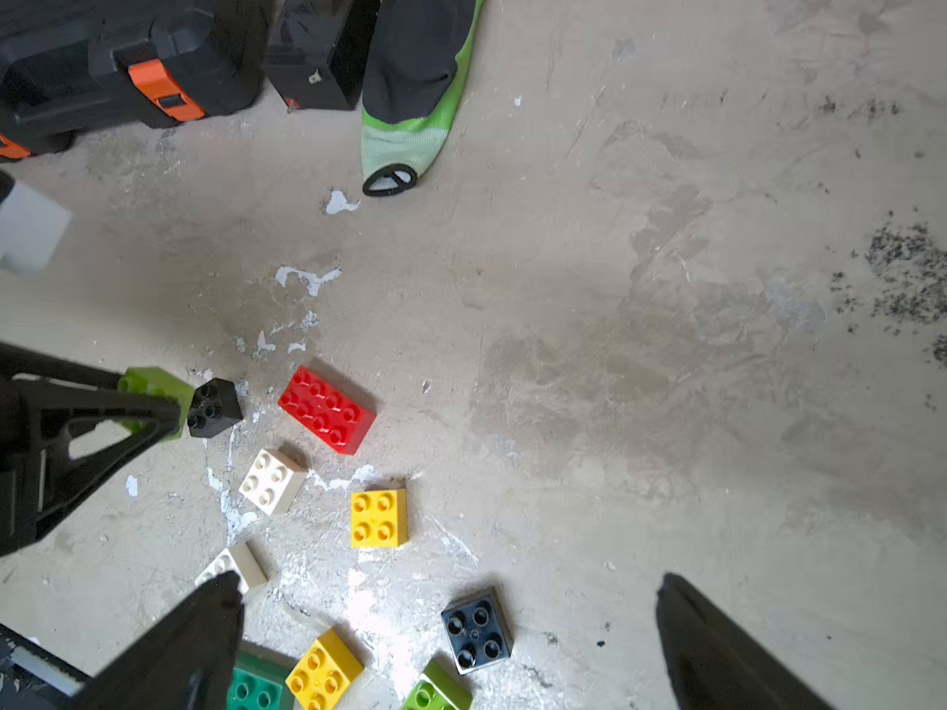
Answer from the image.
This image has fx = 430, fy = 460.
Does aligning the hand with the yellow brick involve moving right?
Nope.
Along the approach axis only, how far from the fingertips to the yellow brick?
3.5in.
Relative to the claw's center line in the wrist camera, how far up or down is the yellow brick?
Down: 7.5in.
